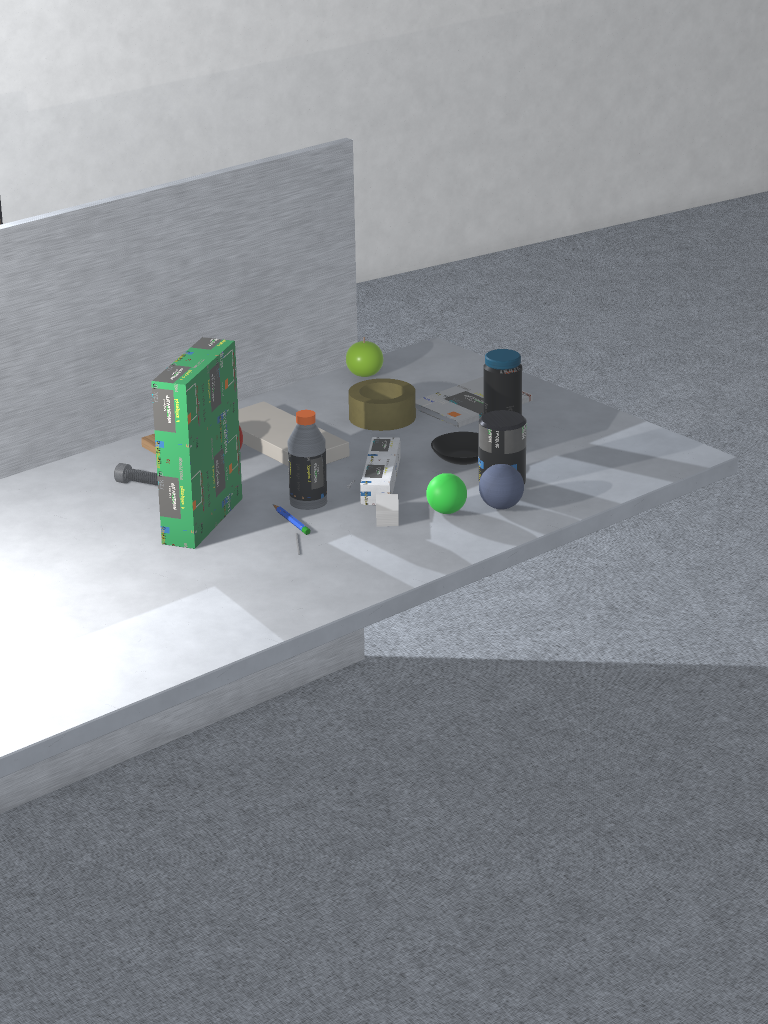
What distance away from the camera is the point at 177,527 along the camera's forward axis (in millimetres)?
3431

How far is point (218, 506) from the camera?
3.504 metres

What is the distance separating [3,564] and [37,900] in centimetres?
81.5

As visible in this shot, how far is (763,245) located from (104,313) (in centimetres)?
344.8

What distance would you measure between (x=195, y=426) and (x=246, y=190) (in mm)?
871

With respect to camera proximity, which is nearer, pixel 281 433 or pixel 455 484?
pixel 455 484

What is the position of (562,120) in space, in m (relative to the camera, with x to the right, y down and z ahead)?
(0.536, -1.176, 6.948)

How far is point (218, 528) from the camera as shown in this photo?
3.500 metres

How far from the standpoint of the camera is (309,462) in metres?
3.521

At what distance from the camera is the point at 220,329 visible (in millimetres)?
4188

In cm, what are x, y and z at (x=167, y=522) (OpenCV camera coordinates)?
(-32.1, 1.6, 343.3)

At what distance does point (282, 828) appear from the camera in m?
4.155

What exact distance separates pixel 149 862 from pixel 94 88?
2.688 m

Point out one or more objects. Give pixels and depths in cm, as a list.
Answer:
- ball (501, 486): 350.2 cm
- block (387, 510): 348.7 cm

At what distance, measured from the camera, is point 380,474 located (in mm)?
3583

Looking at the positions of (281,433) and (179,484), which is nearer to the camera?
(179,484)

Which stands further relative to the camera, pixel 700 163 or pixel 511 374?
pixel 700 163

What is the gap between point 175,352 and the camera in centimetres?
413.7
